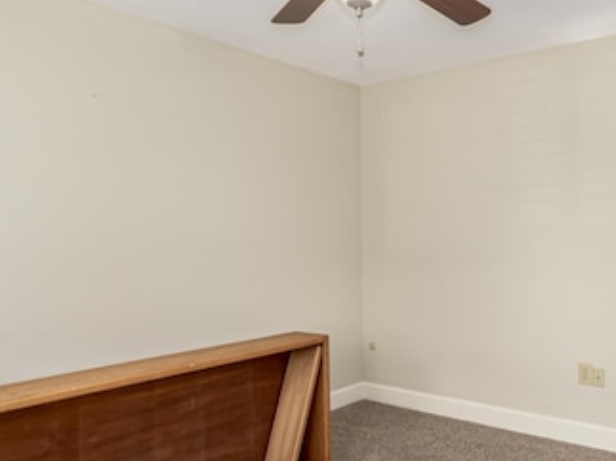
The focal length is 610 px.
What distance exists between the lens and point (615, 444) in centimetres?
327

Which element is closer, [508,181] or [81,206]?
[81,206]

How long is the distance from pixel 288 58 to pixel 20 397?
2572mm

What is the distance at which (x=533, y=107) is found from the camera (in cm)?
363

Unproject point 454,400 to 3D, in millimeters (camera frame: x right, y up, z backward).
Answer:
(1009, -1167, -4070)

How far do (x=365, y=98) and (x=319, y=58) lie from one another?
742 millimetres

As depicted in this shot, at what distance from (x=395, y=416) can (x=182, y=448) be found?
1.78 meters

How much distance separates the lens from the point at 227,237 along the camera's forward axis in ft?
12.5

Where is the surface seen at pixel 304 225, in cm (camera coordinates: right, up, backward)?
(-1, 3, -425)

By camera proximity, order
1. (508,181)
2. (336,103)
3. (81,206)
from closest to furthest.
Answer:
1. (81,206)
2. (508,181)
3. (336,103)

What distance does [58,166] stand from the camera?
3.11 meters

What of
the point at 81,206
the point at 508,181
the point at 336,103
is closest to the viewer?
the point at 81,206

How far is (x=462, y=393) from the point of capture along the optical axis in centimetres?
404

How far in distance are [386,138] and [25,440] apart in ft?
9.80

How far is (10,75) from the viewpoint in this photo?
2.97m

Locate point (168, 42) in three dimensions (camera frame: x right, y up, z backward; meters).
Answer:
(-0.74, 1.03, -3.51)

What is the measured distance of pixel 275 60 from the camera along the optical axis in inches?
159

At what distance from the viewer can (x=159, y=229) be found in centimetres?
348

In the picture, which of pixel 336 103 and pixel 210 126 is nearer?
pixel 210 126

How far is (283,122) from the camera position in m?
4.09

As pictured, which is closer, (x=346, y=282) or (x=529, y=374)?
(x=529, y=374)

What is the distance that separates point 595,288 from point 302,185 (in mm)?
2021

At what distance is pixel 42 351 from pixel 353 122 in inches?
102
